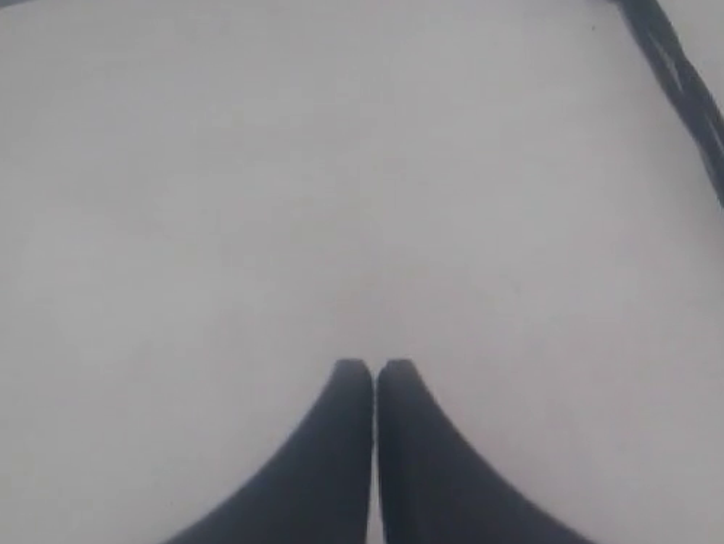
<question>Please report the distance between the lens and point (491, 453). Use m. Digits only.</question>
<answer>0.320</answer>
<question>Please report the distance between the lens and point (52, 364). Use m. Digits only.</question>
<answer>0.370</answer>
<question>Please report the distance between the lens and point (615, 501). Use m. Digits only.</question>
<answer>0.305</answer>
